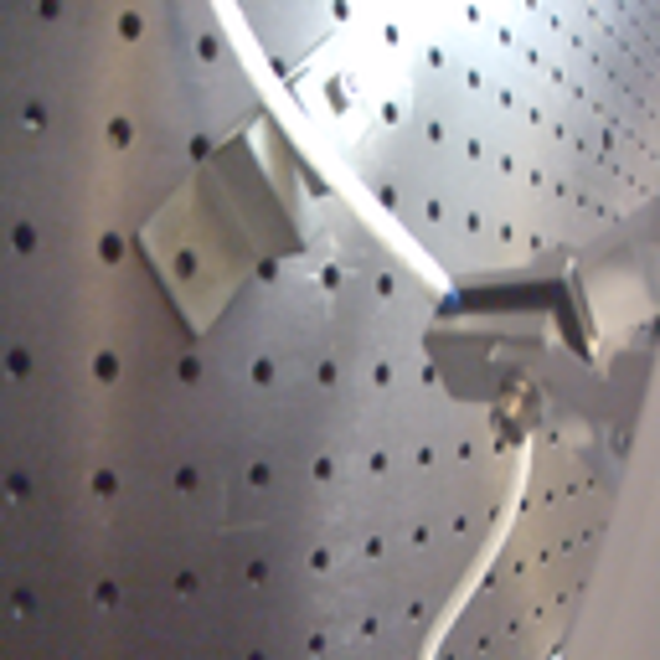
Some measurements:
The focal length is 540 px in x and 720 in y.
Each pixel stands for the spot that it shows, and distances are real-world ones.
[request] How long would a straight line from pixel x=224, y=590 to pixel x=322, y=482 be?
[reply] 4.5 cm
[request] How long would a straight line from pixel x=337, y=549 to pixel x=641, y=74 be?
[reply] 35.4 cm
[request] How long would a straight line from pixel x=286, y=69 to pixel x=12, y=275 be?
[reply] 10.1 cm
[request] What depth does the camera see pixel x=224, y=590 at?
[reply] 16.5 cm
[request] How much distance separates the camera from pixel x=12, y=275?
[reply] 12.5 cm
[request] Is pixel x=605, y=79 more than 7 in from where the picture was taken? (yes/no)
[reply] yes
